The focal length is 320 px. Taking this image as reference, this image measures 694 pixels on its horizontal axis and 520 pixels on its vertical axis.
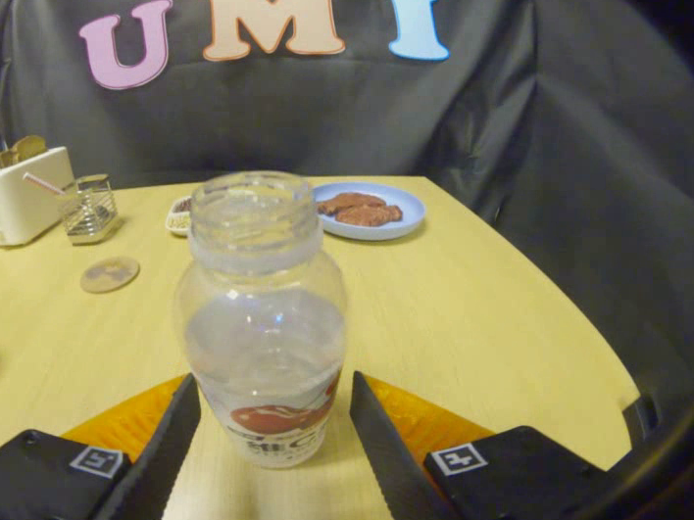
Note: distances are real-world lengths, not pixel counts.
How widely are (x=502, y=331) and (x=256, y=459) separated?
26.7cm

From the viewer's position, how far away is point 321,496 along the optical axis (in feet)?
0.498

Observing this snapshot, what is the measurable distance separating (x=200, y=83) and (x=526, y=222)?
951 mm

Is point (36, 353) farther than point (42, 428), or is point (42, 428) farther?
point (36, 353)

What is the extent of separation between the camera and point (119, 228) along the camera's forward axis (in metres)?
0.428

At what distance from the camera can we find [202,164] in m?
0.741

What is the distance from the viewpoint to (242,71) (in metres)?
0.615

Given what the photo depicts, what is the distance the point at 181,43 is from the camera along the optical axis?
53.9cm

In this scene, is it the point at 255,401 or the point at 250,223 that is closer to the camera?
the point at 250,223

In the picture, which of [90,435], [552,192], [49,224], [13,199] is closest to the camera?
[90,435]

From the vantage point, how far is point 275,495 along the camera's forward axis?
5.85 inches

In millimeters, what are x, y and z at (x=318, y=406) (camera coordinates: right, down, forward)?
(-10, 73, 126)

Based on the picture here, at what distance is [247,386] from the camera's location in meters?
0.104

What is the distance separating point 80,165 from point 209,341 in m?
1.008

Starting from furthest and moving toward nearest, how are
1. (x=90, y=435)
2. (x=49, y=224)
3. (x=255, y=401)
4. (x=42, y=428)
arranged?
(x=49, y=224) > (x=42, y=428) > (x=255, y=401) > (x=90, y=435)

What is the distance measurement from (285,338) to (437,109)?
783 millimetres

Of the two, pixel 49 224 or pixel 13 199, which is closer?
pixel 13 199

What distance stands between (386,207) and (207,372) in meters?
0.443

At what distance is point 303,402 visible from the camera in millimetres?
116

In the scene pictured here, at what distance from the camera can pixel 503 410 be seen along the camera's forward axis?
0.724ft

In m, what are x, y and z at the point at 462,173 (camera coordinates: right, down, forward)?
(0.314, -0.255, 0.791)

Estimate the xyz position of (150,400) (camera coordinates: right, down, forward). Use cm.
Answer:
(-7.6, 6.7, 10.1)

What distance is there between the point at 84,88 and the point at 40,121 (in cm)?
23.0
